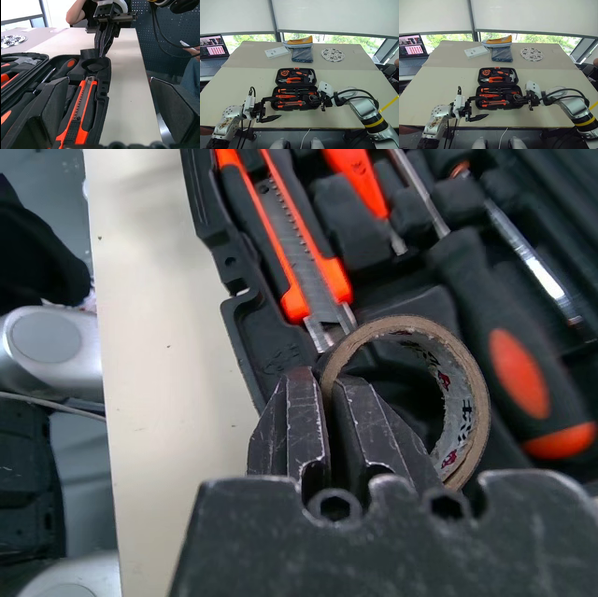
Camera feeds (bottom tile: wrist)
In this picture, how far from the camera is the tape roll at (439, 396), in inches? 4.6 in
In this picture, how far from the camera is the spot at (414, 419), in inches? 4.6 in
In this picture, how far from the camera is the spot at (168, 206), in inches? 8.0 in
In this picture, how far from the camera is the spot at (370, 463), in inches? 2.4 in
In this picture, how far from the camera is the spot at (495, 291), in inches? 5.2 in
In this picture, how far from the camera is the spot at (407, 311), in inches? 5.3 in
